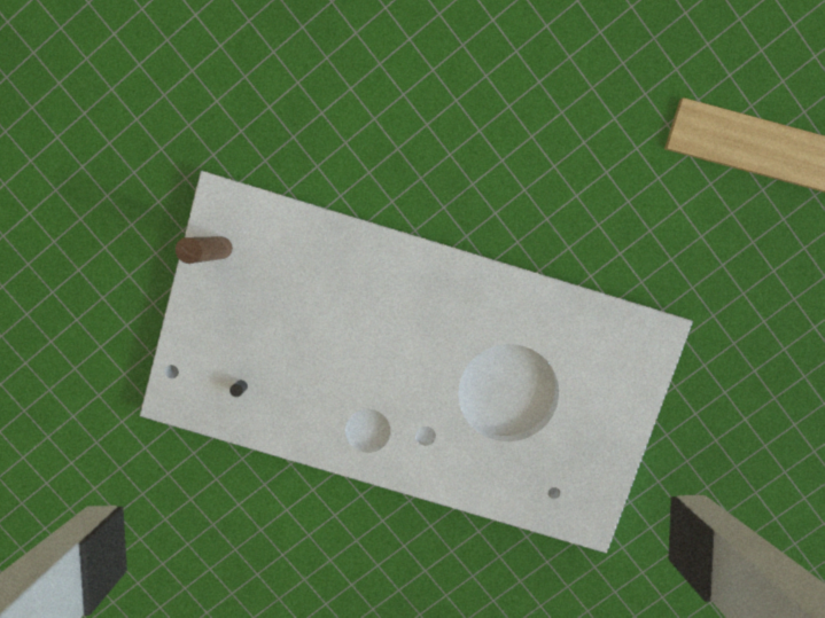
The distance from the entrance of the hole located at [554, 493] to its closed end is 0.5 cm.
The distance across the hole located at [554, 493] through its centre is 0.6 cm.
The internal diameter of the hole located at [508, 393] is 4.4 cm.
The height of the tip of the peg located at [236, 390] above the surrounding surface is 0.8 cm.
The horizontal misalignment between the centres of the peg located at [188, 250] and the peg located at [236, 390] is 6.1 cm.
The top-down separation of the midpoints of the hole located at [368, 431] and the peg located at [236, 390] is 5.9 cm.
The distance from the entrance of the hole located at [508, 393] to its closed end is 0.8 cm.
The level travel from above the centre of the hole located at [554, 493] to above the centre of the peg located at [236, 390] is 14.7 cm.
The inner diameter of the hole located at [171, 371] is 0.6 cm.
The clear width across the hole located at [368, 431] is 2.0 cm.
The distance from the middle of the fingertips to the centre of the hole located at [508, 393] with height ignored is 4.5 cm.
